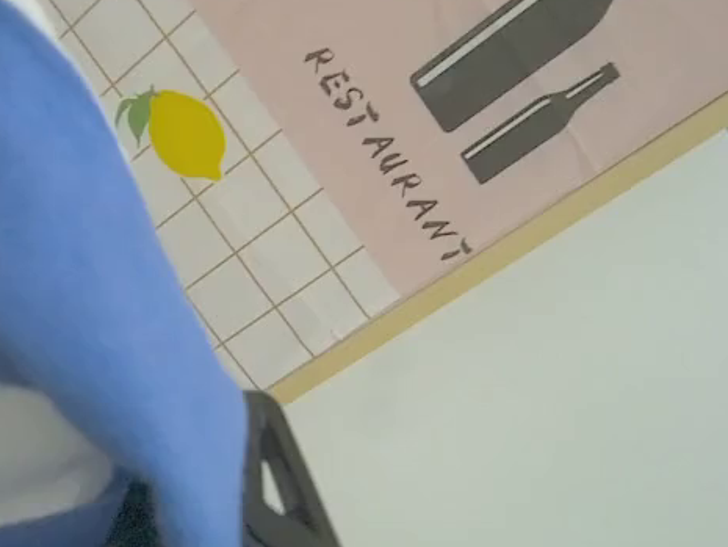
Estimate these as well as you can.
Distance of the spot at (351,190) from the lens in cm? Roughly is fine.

~56 cm.

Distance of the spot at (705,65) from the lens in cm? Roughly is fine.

~54 cm.

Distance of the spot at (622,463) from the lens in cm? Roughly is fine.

~78 cm.

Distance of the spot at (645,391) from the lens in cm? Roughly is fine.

~77 cm.

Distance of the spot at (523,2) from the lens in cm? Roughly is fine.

~53 cm.

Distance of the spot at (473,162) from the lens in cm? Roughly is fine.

~55 cm.

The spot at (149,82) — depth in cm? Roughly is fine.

~54 cm.

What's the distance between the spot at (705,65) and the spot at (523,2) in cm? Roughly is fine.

~12 cm.

